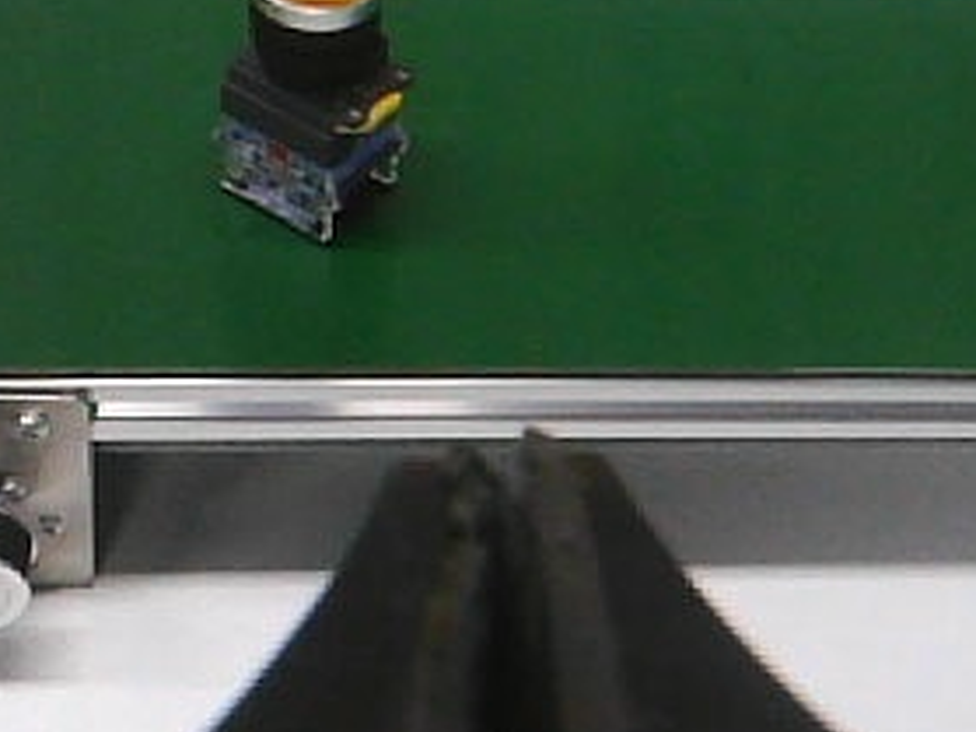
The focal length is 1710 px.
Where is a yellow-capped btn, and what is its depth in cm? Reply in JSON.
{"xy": [313, 138], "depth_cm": 38.2}
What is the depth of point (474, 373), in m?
0.378
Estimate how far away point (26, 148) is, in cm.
41.6
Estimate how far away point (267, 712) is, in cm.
8.3
